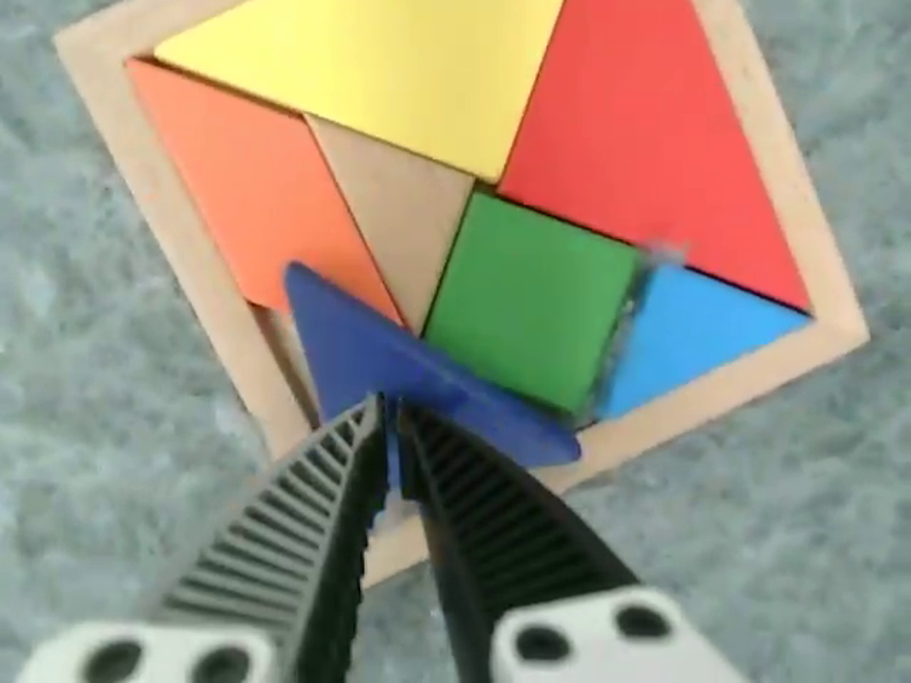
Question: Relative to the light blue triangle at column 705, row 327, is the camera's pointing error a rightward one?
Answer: No.

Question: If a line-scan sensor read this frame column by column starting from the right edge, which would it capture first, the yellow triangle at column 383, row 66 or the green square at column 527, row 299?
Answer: The green square.

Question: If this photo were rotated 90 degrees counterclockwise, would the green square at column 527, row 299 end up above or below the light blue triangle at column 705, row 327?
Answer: Below.

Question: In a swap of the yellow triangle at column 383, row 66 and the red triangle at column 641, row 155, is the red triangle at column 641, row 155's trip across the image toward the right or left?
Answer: Left.

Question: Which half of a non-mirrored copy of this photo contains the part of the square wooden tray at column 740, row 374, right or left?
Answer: Right.

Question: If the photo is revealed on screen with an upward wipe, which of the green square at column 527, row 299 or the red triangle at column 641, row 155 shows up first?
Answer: The green square.

